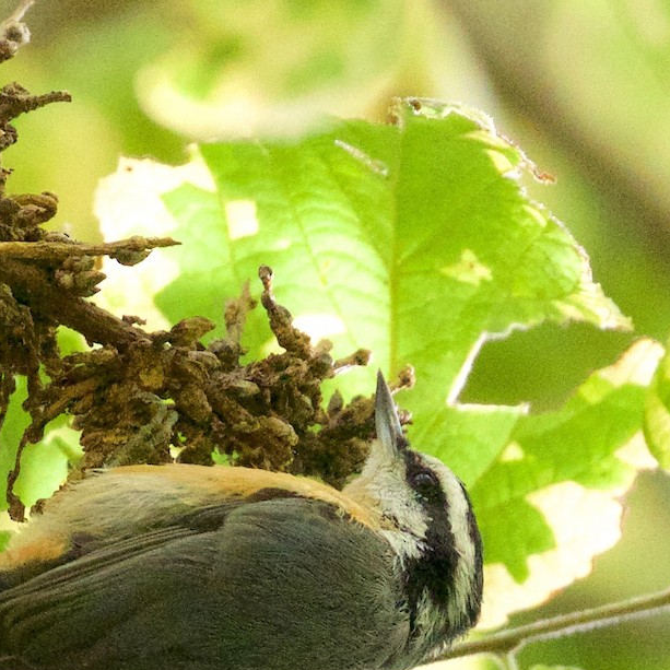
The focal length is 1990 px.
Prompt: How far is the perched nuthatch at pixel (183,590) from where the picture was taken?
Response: Somewhere near 27.3 cm.

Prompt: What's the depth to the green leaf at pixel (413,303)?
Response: The camera is 29.8 cm from the green leaf at pixel (413,303).

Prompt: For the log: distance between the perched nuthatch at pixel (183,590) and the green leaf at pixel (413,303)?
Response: That's roughly 6.0 cm.

